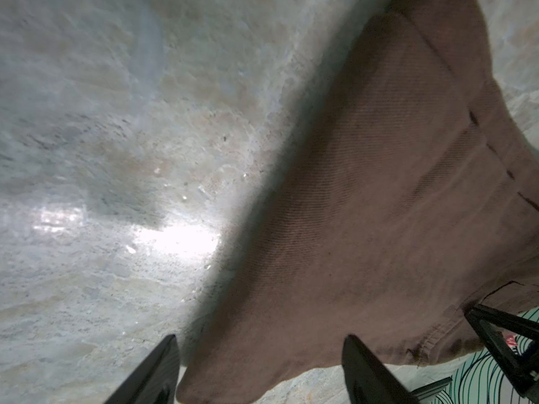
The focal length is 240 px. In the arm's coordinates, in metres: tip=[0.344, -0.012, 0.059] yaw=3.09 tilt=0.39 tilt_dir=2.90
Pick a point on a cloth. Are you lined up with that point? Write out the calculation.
Cloth: at (418, 209)
Spot straight below the gripper: (222, 254)
Gap right in the picture ≈ 0.121 m
Gap up in the picture ≈ 0.013 m
Picture right, in the arm's axes = (cos(yaw), sin(yaw)) = (cos(3.09), sin(3.09)) = (-0.999, 0.052)
Picture up, in the arm's axes = (-sin(yaw), cos(yaw)) = (-0.052, -0.999)
Move = gap right × picture right + gap up × picture up = 0.121 × (-0.999, 0.052) + 0.013 × (-0.052, -0.999) = (-0.122, -0.007) m
Target = tip + move = (0.344, -0.012) + (-0.122, -0.007) = (0.222, -0.019) m
Distance to move = √((-0.122)² + (-0.007)²) = 0.122 m
Lined up (within 0.02 m)? 0.122 ≥ 0.02, so no
